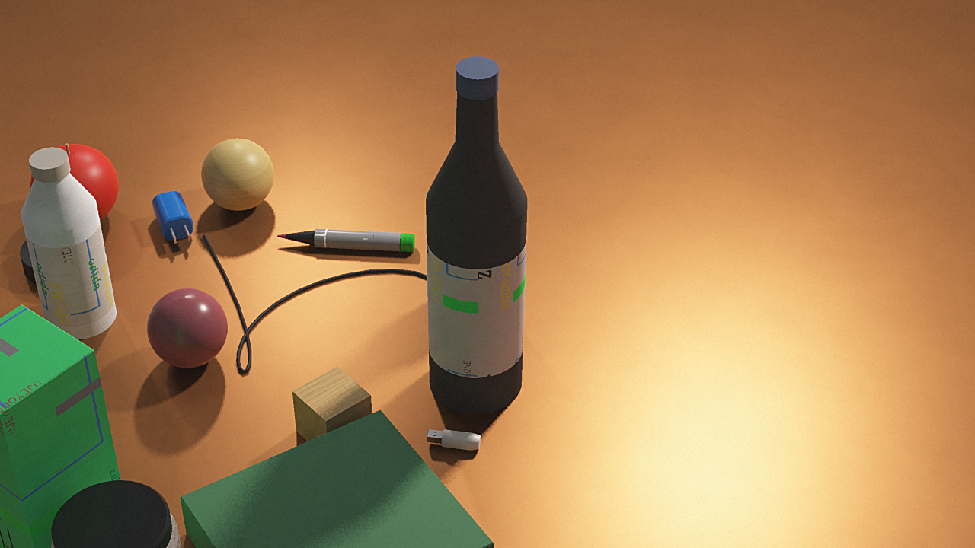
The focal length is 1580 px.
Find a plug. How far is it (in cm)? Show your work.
Position in the image: (173, 215)
Edge pixels: (163, 192), (181, 237)
Size in the image = sqrt((181 - 163)**2 + (237 - 192)**2) = 48 px
Physical size ~ 4.7 cm
Depth = focal length * physical size / size in the image = 1580 * 4.7 / 48 = 154.7 cm
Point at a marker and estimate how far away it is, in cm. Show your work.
Position in the image: (355, 240)
Edge pixels: (277, 236), (414, 242)
Size in the image = sqrt((414 - 277)**2 + (242 - 236)**2) = 137 px
Physical size ~ 12.5 cm
Depth = focal length * physical size / size in the image = 1580 * 12.5 / 137 = 144.2 cm
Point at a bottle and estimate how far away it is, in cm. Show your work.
Position in the image: (67, 248)
Edge pixels: (29, 250), (102, 236)
Size in the image = sqrt((102 - 29)**2 + (250 - 236)**2) = 74 px
Physical size ~ 5.9 cm
Depth = focal length * physical size / size in the image = 1580 * 5.9 / 74 = 126.0 cm
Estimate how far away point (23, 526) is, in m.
1.019
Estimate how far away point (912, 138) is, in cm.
157.1
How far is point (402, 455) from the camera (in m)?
1.171
